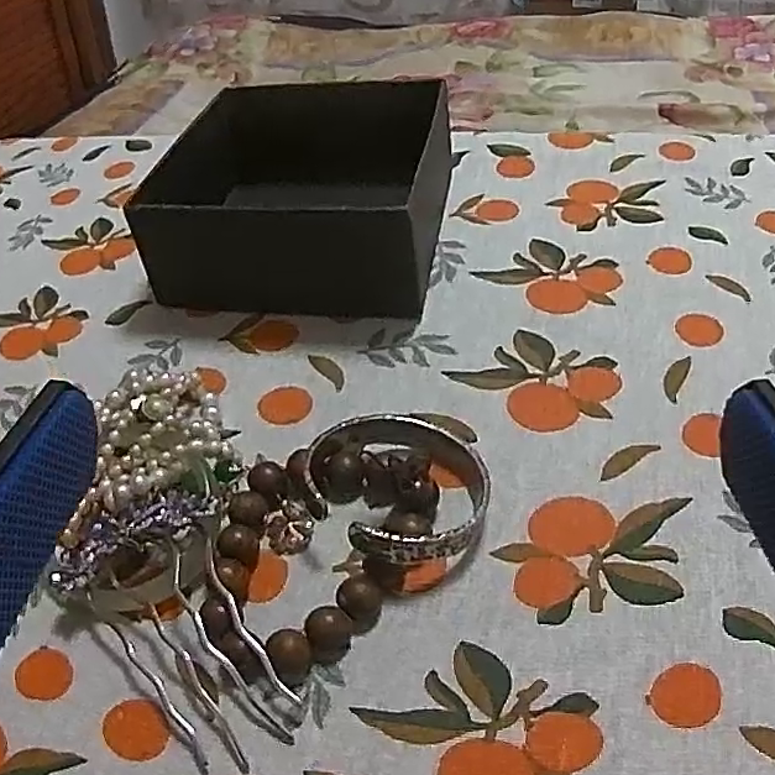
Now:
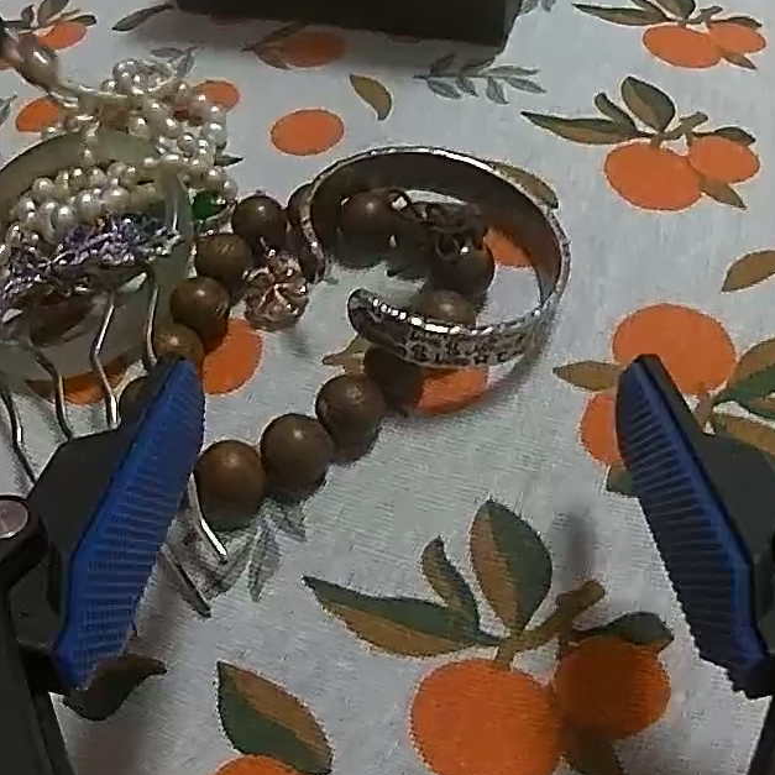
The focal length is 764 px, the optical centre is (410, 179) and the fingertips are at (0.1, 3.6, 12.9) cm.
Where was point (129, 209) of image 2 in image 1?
[170, 482]
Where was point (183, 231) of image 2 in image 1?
[216, 495]
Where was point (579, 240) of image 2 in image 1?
[495, 463]
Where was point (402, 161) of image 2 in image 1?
[364, 427]
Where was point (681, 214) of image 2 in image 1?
[566, 432]
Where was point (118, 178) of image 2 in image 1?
[156, 460]
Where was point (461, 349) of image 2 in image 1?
[427, 549]
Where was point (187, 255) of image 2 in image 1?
[222, 510]
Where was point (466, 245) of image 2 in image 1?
[418, 480]
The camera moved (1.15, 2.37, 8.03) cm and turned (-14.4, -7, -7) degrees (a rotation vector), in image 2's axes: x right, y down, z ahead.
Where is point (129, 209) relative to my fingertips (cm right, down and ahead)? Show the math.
Same point in image 1: (170, 482)
Lens distortion: too large to triangulate
Depth by eye ≈ 18.0 cm
Right of the camera ≈ -7.0 cm
Down from the camera ≈ 0.7 cm
Offset = (right, down, depth) - fingertips = (-7.0, 0.7, 18.0) - (0.1, 3.6, 12.9) = (-7.1, -2.9, 5.1) cm
Would the fingertips close on that exact spot? no
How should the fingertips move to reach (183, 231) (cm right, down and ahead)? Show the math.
Same point in image 1: (216, 495)
Lens distortion: too large to triangulate
Depth by eye ≈ 17.7 cm
Right of the camera ≈ -5.4 cm
Down from the camera ≈ 1.3 cm
Offset = (right, down, depth) - fingertips = (-5.4, 1.3, 17.7) - (0.1, 3.6, 12.9) = (-5.5, -2.3, 4.8) cm
Would the fingertips close on that exact spot? no
